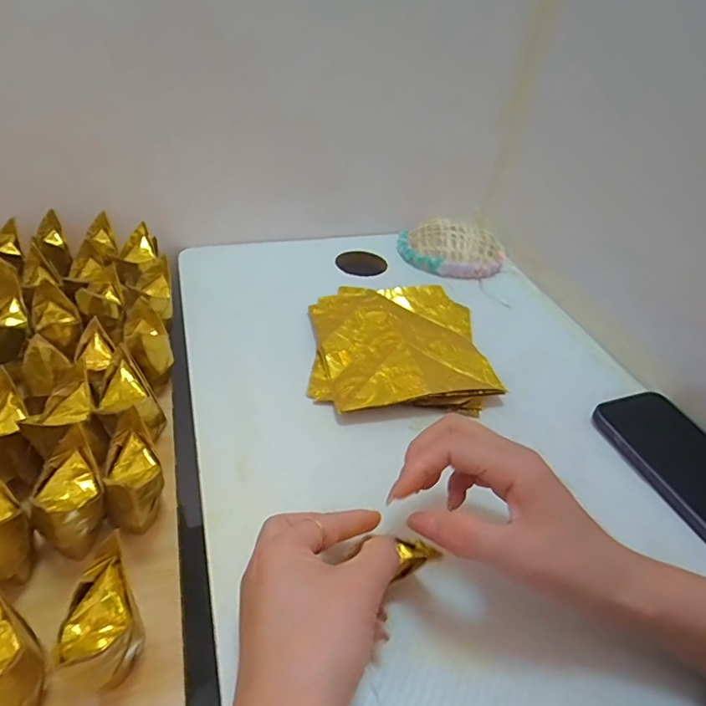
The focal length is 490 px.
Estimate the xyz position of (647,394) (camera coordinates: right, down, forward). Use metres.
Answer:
(0.246, 0.035, 0.412)

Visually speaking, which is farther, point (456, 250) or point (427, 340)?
point (456, 250)

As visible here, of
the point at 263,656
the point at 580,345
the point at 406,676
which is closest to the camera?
the point at 263,656

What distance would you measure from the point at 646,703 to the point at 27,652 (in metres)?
0.293

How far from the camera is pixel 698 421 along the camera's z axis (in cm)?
38.5

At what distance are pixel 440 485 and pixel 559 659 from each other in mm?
105

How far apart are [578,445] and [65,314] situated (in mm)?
410

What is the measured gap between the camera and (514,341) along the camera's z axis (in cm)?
48.2

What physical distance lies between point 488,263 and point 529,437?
23.6 centimetres

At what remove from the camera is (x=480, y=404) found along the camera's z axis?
0.399 meters

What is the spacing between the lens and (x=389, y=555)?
0.235m

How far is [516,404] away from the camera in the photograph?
1.328 ft

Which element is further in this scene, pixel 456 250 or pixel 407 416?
pixel 456 250

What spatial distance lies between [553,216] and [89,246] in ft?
1.291

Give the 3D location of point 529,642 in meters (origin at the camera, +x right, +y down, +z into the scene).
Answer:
(0.093, 0.152, 0.259)

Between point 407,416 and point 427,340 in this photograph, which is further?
point 427,340

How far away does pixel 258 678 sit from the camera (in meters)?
0.189

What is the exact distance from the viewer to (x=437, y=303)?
483 mm

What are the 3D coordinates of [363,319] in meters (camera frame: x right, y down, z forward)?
(0.009, -0.030, 0.447)

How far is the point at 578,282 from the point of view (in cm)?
45.3

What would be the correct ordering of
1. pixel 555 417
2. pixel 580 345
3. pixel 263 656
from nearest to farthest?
1. pixel 263 656
2. pixel 555 417
3. pixel 580 345

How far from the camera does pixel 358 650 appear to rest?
0.198m

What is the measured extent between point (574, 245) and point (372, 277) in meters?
0.205
